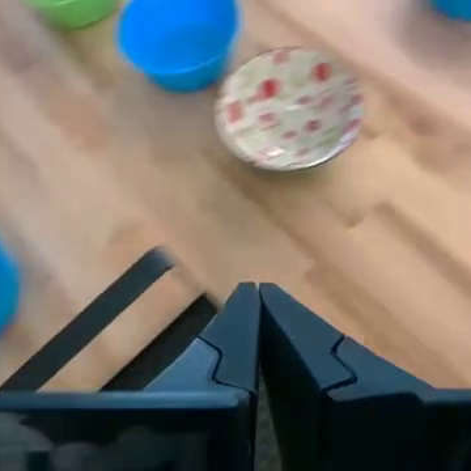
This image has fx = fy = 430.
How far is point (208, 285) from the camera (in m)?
0.373
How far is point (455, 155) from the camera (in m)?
0.381
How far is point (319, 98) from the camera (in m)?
0.389
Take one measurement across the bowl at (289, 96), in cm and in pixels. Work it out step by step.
True size ≈ 12.1 cm
Opposite edges: (216, 109), (361, 109)
Apparent size = 361 − 216 = 145 px
